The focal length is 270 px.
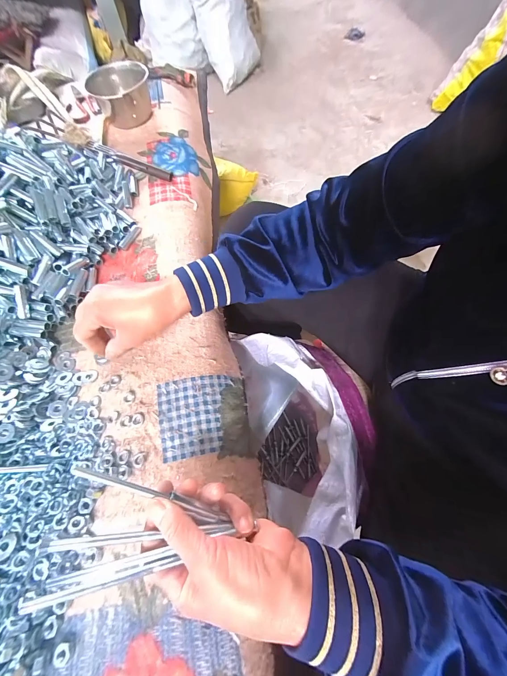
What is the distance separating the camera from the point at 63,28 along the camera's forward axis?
152.8 cm

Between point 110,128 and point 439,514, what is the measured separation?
2.958 ft

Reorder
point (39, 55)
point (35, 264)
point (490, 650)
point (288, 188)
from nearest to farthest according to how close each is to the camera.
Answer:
point (490, 650) → point (35, 264) → point (288, 188) → point (39, 55)

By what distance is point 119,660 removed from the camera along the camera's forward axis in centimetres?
21.9

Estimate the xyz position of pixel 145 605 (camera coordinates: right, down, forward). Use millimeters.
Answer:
(-92, 229, 231)

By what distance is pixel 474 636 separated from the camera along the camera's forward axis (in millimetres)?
173

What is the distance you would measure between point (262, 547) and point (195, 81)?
929 mm

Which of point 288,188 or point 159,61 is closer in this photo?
point 288,188

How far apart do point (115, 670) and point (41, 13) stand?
2.57 metres

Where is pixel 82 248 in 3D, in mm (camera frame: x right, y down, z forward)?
(-244, -127, 385)

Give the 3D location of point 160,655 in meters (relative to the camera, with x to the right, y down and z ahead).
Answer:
(-0.074, 0.252, 0.215)

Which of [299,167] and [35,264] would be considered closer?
[35,264]

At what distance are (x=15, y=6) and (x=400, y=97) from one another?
2.09 m

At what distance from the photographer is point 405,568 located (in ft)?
0.70

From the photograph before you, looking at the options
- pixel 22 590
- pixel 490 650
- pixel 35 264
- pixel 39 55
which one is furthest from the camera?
pixel 39 55

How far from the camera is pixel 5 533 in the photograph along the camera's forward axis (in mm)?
239

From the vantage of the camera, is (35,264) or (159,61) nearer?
(35,264)

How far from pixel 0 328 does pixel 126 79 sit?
56.5 cm

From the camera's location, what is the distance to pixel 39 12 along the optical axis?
1446 millimetres

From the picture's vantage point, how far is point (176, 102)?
1.941 feet

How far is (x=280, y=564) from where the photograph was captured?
0.18m

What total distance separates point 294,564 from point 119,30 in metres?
2.48

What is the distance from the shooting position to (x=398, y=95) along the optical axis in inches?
60.72
